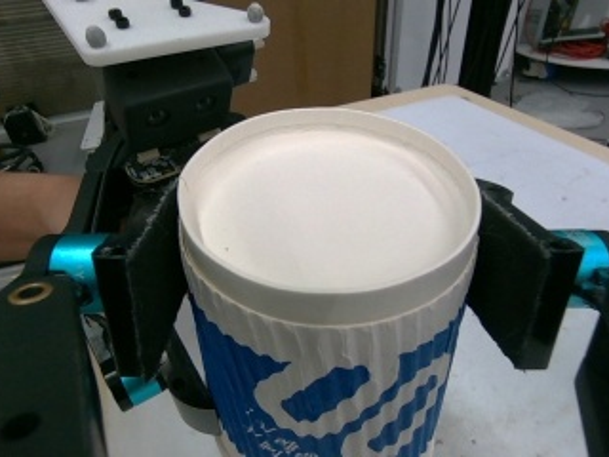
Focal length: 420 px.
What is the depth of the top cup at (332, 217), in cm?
7.9
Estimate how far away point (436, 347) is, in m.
0.078
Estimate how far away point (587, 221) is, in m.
0.354
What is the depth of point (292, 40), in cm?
181.0
